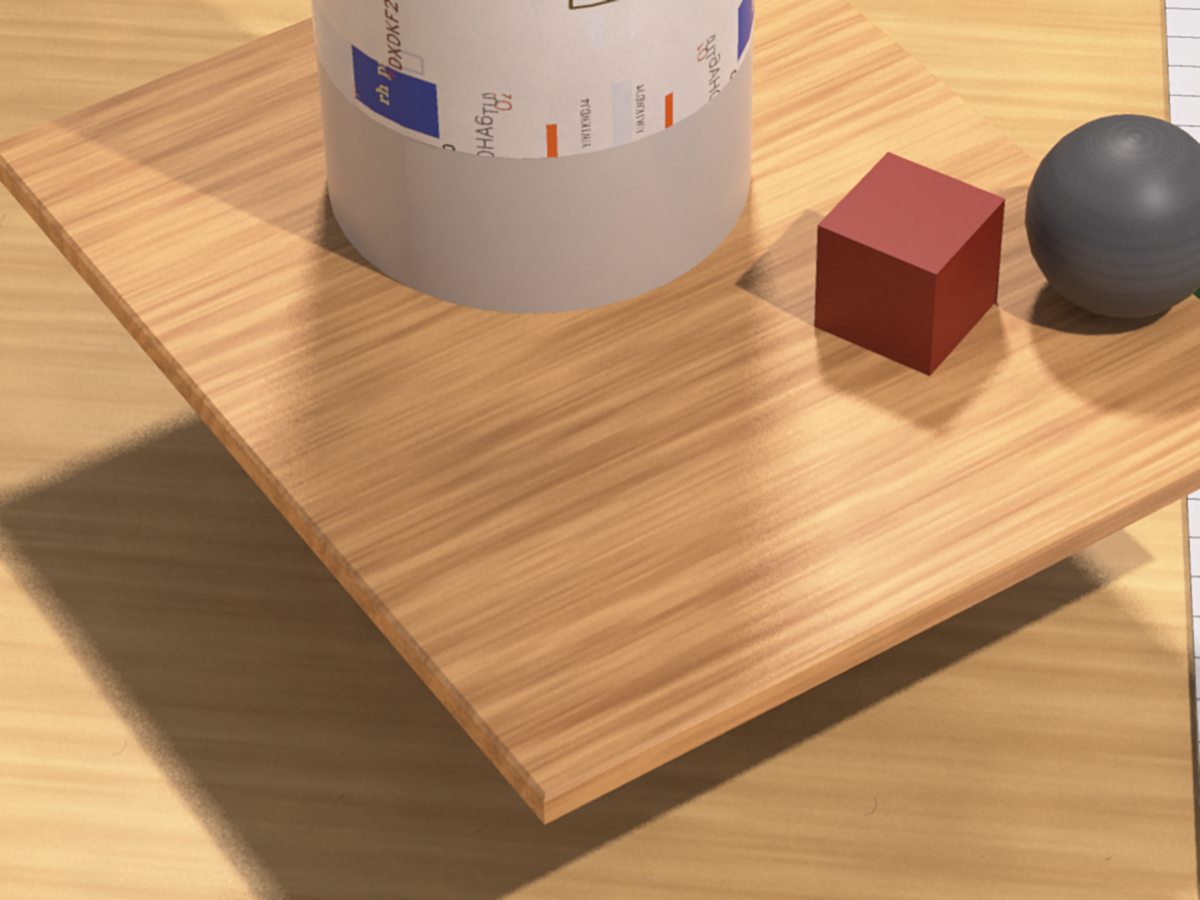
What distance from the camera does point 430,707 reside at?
74.3 cm

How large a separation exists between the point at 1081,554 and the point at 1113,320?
0.07 m

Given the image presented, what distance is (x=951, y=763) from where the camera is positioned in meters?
0.73

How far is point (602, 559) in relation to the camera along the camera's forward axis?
67.4 cm

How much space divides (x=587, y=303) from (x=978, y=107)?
0.627 ft

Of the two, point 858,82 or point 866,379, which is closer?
point 866,379

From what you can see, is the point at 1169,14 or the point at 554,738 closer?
the point at 554,738

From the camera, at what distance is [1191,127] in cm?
86.9

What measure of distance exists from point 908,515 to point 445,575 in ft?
0.29

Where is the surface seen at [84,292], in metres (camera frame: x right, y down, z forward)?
(-0.119, -0.036, 0.837)

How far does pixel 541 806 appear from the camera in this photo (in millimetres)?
635

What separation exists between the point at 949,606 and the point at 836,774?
7.1cm

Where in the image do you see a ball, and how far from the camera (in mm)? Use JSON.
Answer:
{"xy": [1119, 215], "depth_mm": 692}

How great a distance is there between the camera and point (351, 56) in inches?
27.53

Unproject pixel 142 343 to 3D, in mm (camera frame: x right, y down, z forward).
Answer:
(-92, -21, 726)

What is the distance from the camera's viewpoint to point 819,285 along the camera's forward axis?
711mm

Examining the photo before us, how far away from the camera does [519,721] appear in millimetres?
645

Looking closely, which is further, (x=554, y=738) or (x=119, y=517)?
(x=119, y=517)
